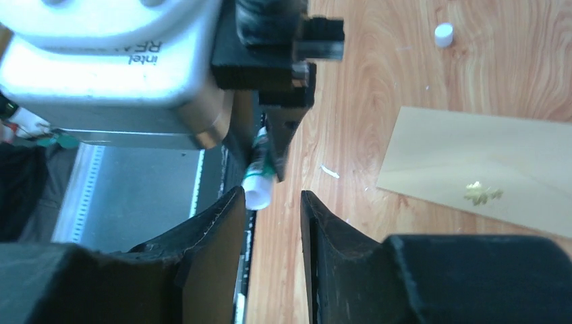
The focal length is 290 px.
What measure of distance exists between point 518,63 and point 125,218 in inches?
26.61

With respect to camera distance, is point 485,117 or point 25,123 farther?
point 25,123

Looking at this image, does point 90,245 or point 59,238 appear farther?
point 59,238

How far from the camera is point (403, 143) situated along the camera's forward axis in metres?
0.352

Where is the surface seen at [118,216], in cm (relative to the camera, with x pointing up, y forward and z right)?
(-11.6, 59.5, -34.1)

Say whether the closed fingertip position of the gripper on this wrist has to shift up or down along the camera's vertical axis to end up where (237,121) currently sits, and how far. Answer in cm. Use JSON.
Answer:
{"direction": "up", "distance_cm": 4.1}

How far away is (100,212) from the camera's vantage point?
63.4 cm

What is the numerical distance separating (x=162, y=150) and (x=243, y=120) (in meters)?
0.461

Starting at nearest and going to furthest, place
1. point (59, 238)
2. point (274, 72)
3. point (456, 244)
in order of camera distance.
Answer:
point (456, 244), point (274, 72), point (59, 238)

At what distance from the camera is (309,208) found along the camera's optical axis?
0.369 ft

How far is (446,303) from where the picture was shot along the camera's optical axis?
29 mm

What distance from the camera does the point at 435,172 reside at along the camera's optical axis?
325 millimetres

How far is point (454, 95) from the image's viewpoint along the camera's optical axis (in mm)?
341

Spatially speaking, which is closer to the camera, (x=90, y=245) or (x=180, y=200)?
(x=180, y=200)

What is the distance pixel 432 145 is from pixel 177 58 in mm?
316

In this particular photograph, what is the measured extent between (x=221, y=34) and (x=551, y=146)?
33.7 cm

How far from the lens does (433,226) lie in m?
0.312

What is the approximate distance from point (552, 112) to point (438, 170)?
0.393 ft

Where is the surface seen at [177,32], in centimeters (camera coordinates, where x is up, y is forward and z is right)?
(4.4, 10.0, -3.7)

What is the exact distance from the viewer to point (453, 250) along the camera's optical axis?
33 mm

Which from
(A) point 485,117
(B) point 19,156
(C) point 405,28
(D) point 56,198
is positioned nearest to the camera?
(A) point 485,117

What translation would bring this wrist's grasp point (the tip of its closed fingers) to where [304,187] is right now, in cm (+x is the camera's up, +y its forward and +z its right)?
(-1.9, 25.5, 3.6)

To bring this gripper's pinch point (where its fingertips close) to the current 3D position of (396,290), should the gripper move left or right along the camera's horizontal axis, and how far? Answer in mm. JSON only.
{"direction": "right", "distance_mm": 19}

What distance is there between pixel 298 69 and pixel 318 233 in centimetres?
6.0

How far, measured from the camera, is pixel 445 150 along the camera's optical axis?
327mm

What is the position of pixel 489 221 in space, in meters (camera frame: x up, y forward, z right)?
(-0.061, 0.288, 0.208)

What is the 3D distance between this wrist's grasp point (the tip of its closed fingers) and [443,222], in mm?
243
